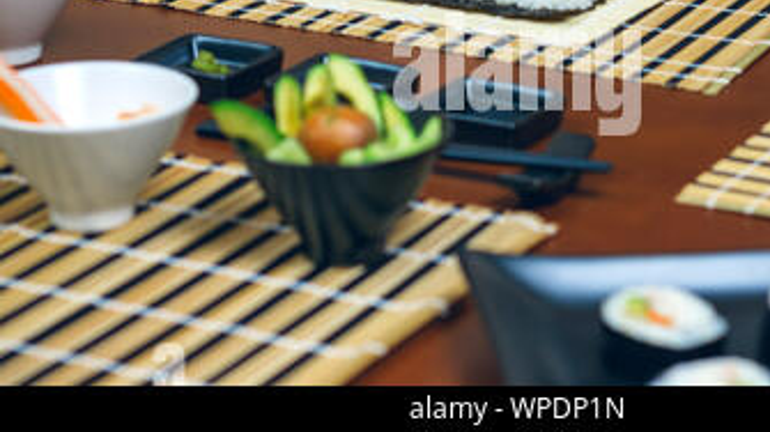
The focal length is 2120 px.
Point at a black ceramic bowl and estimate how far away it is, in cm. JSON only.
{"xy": [345, 201], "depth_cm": 93.0}
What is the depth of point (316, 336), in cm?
90.7
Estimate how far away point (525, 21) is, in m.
1.272
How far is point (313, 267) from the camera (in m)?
0.958
